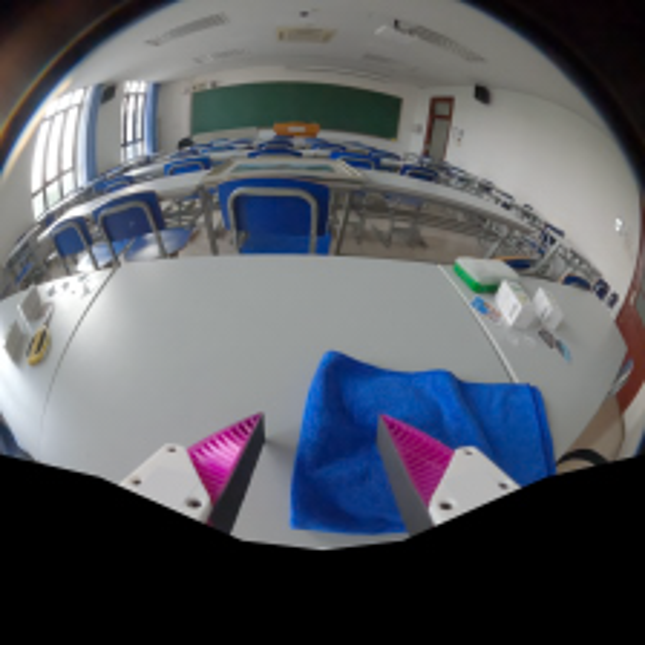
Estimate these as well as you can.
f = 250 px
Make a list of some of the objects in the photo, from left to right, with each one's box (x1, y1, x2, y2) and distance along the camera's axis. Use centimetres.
- blue chair: [92, 190, 193, 265], 74.0 cm
- blue chair: [164, 155, 213, 176], 140.2 cm
- blue chair: [219, 179, 331, 253], 77.9 cm
- blue towel: [291, 351, 556, 536], 15.0 cm
- blue chair: [331, 150, 377, 170], 156.1 cm
- blue chair: [400, 164, 438, 181], 163.3 cm
- green and white box: [455, 256, 518, 294], 37.2 cm
- white box: [495, 279, 536, 328], 31.3 cm

